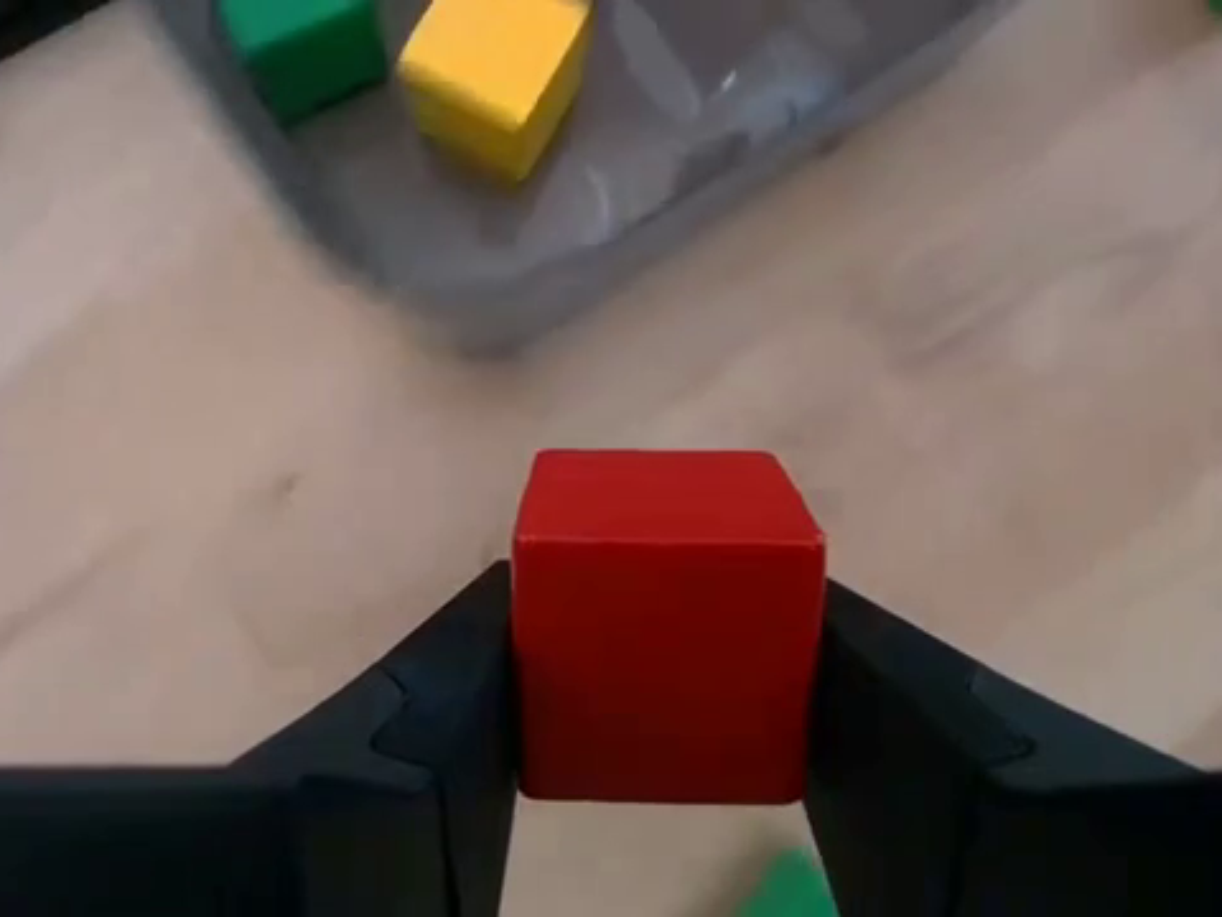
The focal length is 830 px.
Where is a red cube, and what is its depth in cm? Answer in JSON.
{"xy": [665, 615], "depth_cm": 7.8}
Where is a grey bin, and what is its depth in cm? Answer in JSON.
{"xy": [505, 255], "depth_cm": 20.3}
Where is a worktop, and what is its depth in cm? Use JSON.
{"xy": [47, 485], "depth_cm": 18.9}
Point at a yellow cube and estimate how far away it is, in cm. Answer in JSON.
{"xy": [484, 75], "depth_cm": 17.0}
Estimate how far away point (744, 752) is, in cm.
8.2
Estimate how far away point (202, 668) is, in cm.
18.8
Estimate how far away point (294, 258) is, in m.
0.198
